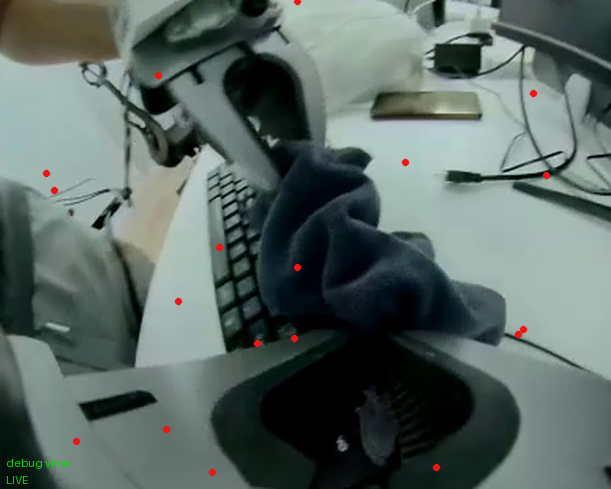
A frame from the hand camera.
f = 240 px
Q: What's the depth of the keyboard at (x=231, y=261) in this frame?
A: 21.6 cm
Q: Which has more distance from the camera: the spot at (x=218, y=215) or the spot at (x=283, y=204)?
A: the spot at (x=218, y=215)
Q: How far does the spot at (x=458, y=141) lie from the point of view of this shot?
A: 21.7 cm
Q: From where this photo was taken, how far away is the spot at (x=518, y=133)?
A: 18.7 cm
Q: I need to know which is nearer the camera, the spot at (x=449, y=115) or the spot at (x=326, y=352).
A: the spot at (x=326, y=352)
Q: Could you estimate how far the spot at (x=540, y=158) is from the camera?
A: 15.8 cm
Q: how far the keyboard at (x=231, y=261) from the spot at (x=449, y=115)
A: 30.5 cm
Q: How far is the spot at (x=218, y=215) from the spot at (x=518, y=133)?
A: 36.1 cm
